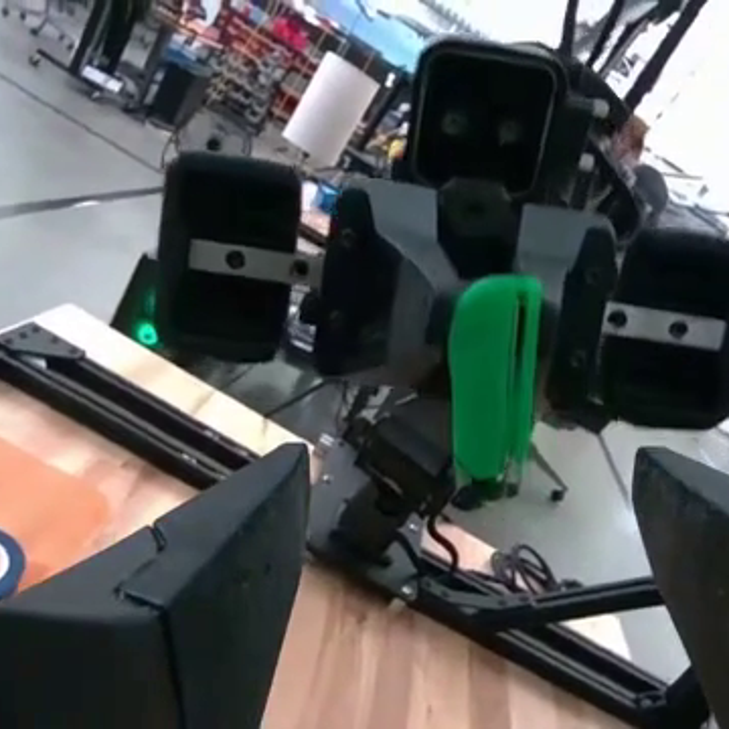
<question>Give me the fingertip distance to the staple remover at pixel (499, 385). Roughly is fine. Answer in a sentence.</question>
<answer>Distance is 0.02 meters.</answer>
